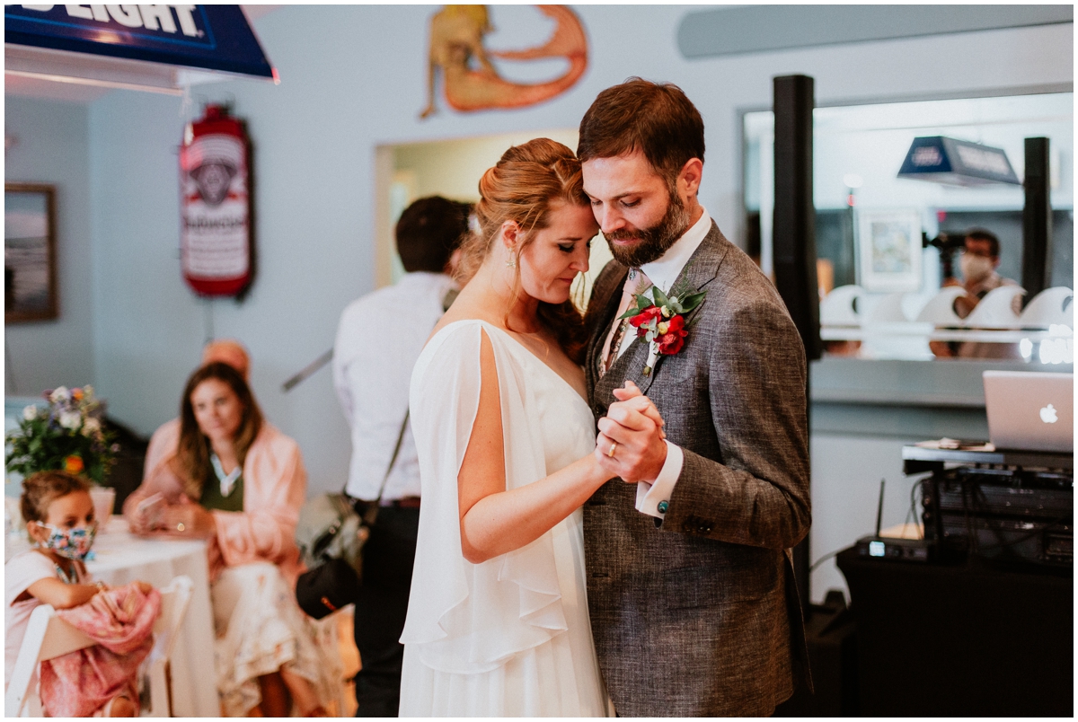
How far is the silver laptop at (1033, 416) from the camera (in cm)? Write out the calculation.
Endpoints: (986, 411), (1073, 411)
True size ≈ 23.8 cm
Apparent size = 1073 - 986 = 87 px
Focal length ≈ 980 px
Depth = focal length * true size / apparent size = 980 * 23.8 / 87 = 268.1 cm
